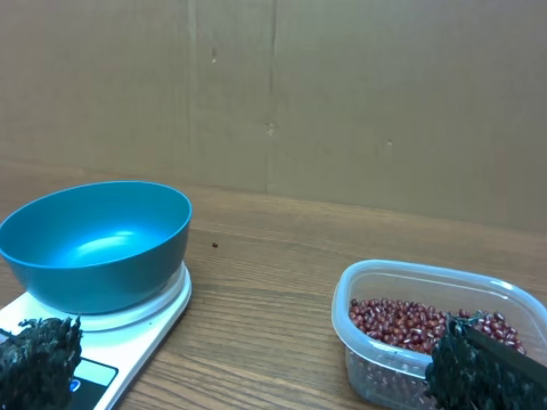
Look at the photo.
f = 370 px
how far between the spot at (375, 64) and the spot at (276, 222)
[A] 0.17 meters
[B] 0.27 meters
B
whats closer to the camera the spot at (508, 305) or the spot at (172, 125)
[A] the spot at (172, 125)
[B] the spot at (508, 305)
B
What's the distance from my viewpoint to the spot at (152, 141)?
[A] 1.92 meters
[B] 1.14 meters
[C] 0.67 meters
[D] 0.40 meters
C
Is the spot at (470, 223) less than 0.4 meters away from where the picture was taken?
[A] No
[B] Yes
A
